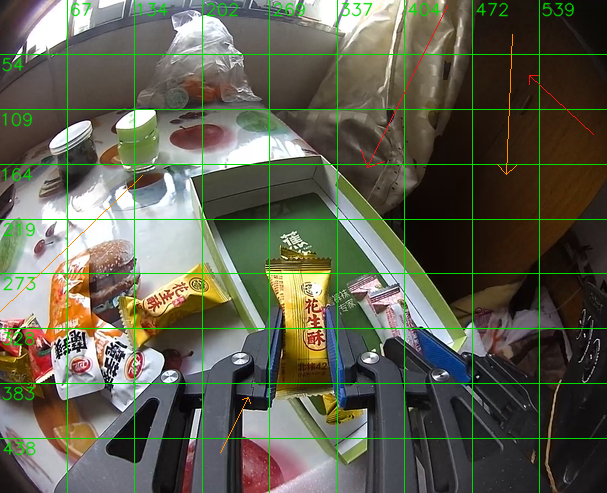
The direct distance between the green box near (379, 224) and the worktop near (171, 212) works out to 20.1 cm.
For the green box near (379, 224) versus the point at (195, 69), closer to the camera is the green box near (379, 224).
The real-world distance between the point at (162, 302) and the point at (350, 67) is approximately 69.0 cm.
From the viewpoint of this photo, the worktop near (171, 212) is 19.8 cm away.
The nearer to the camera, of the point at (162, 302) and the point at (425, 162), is the point at (162, 302).
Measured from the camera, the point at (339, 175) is 23.4 cm away.
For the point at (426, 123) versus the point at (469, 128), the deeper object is the point at (469, 128).
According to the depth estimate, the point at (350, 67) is 48.2 cm from the camera.
